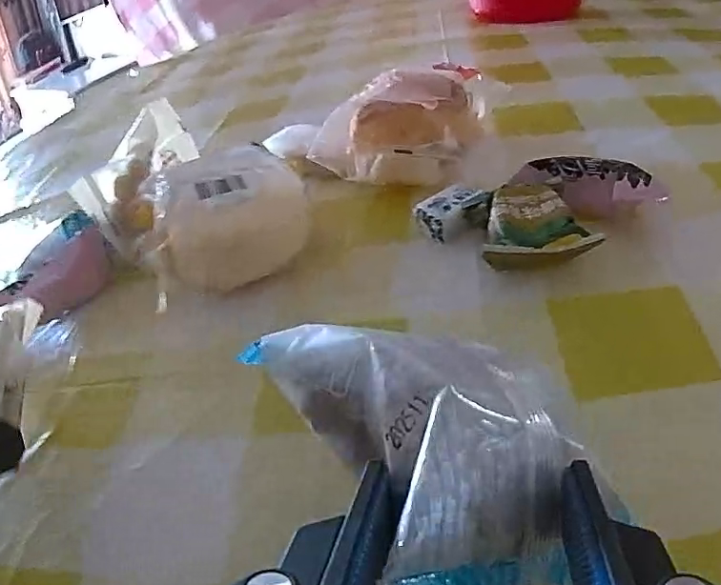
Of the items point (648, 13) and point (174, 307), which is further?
point (648, 13)

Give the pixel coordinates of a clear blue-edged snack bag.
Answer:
(417,426)

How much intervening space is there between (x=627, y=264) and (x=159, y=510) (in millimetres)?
210

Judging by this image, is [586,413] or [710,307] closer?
[586,413]

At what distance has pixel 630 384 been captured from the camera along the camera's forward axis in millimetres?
182

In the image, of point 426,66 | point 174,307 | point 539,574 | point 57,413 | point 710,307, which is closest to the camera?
point 539,574

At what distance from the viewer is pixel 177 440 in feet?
0.689

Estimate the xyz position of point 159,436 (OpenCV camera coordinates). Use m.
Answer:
(-0.079, 0.054, 0.213)

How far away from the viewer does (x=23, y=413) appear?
0.244m

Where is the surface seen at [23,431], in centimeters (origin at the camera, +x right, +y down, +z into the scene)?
(-16.0, 5.9, 23.5)

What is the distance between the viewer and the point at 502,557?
0.324 ft

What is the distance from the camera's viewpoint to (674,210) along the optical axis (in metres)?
0.259

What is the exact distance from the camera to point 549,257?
9.30 inches

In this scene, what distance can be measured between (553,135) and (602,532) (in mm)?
312

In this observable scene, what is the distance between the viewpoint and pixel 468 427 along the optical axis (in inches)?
4.33

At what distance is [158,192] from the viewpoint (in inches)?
10.38

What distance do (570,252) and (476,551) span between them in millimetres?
164

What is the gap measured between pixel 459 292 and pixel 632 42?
42.3 centimetres
